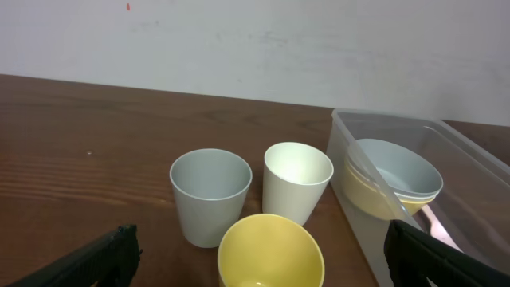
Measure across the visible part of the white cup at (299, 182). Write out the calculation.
Physical span ≈ 6.4 cm
Edges: (264, 171), (323, 191)
Apparent span = √((323 − 264)² + (191 − 171)²) = 62 px
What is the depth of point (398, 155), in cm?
37.3
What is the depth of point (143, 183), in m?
0.339
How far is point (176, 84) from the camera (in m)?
0.578
